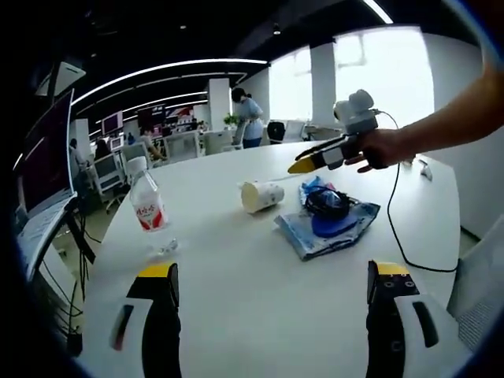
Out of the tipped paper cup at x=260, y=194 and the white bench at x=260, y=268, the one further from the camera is the tipped paper cup.
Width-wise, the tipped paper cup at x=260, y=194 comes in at 0.058 metres.
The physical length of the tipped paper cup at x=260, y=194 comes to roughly 0.096 metres.
